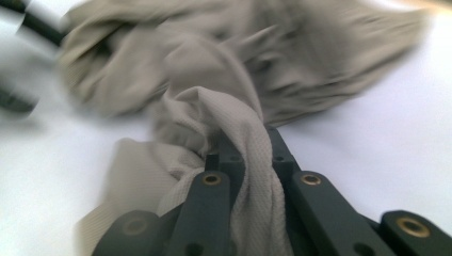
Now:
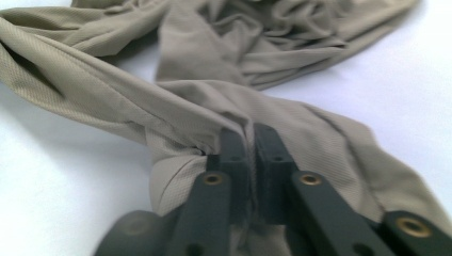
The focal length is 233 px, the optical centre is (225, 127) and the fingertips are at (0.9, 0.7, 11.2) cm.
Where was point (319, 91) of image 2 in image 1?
[326, 130]
